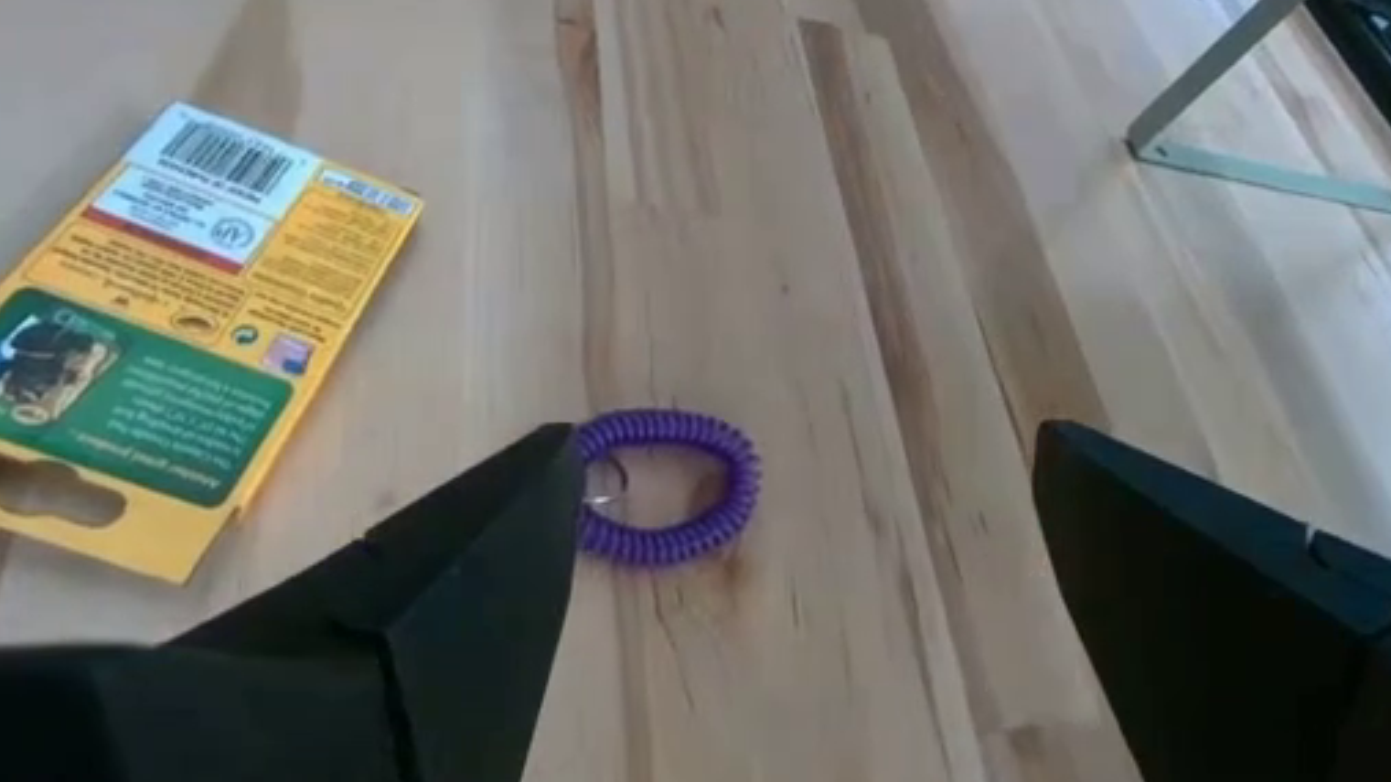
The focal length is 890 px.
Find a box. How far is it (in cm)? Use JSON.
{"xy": [86, 423], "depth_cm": 18.6}
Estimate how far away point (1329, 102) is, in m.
0.522
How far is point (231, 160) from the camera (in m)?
0.233
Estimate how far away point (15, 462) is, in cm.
17.7
